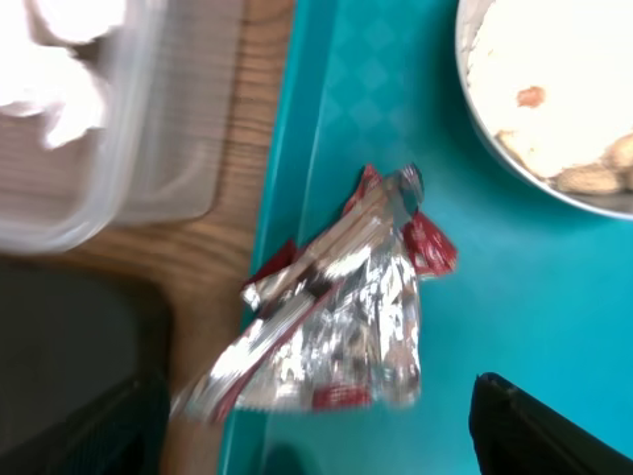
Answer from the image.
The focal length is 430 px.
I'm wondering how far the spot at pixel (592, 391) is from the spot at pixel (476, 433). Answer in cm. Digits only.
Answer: 11.5
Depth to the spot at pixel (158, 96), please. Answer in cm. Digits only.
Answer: 12.3
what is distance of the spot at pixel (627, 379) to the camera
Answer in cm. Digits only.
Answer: 17.3
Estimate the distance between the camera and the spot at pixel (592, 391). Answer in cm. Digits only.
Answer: 17.5
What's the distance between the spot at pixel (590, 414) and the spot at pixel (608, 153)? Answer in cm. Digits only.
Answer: 10.7
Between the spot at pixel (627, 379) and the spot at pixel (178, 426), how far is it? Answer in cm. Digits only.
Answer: 20.0
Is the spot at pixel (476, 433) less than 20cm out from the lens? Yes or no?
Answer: yes
